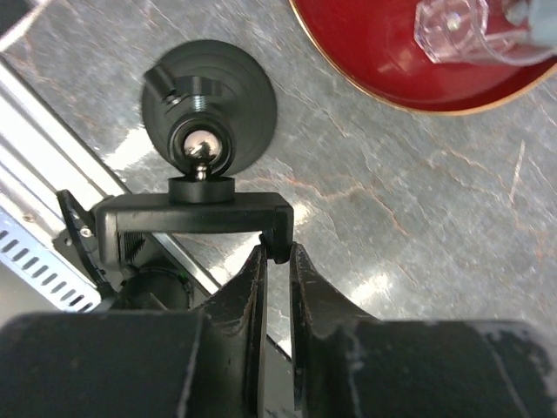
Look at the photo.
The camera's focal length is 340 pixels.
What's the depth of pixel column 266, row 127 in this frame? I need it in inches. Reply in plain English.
Pixel column 266, row 127 lies at roughly 12 inches from the camera.
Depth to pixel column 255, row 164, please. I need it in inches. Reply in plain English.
The photo places pixel column 255, row 164 at a depth of 12 inches.
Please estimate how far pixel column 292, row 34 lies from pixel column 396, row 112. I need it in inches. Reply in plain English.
A straight line from pixel column 292, row 34 to pixel column 396, row 112 would be 5 inches long.
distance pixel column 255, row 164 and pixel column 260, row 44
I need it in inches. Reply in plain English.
From pixel column 255, row 164 to pixel column 260, row 44 it is 4 inches.
